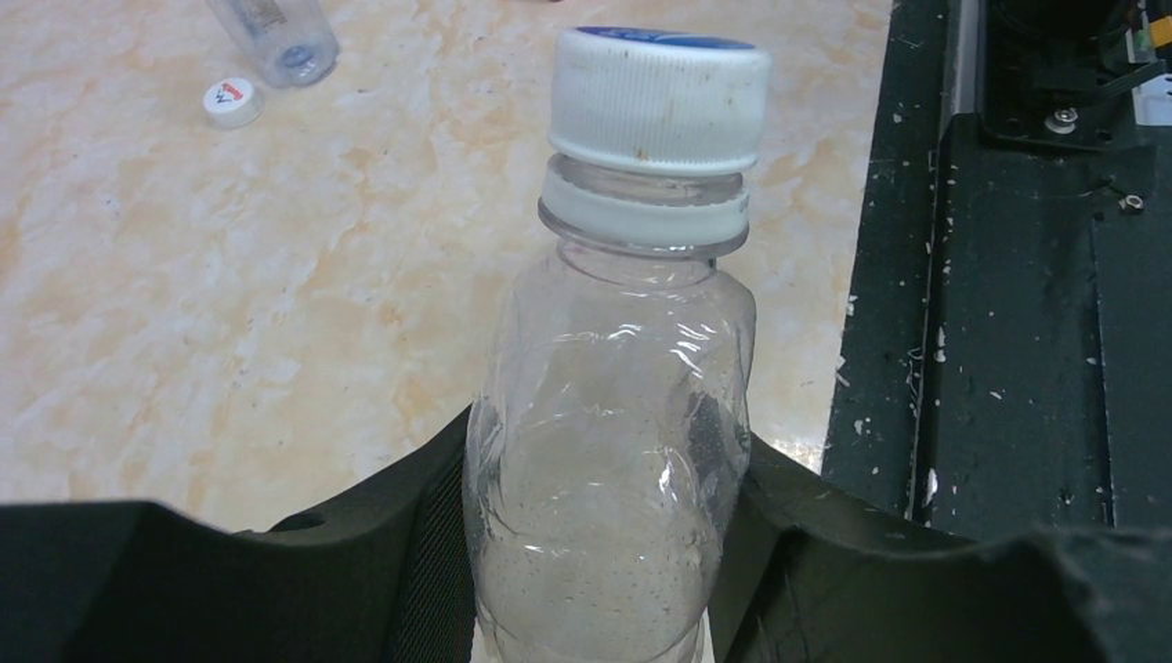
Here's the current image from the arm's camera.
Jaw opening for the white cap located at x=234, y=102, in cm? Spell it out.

Three centimetres

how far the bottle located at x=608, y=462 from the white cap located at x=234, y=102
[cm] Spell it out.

Thirty-nine centimetres

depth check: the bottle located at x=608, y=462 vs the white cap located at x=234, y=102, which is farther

The white cap

